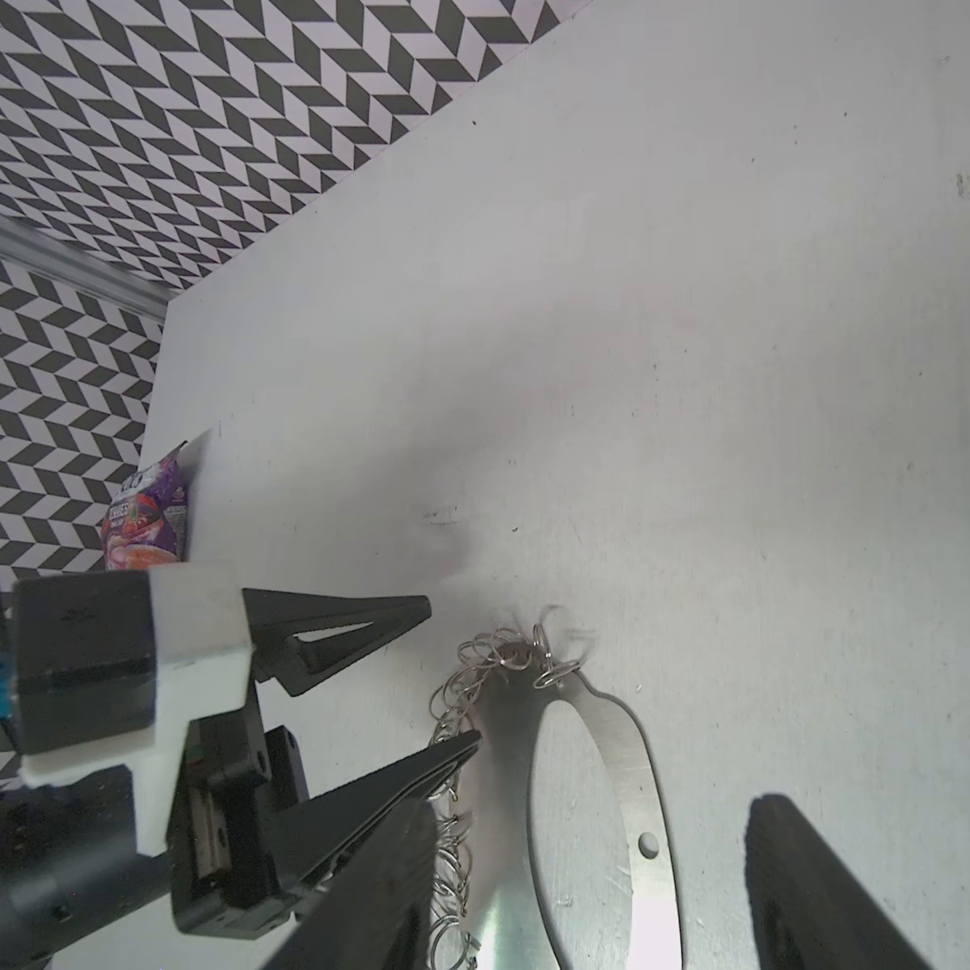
- So is the plate at pixel (638, 781) left of the fingers, or right of them?
- I'd say right.
- The plate at pixel (638, 781) — how far ahead of the fingertips along the approach axis? [centimetres]
- The plate at pixel (638, 781): 8.8 cm.
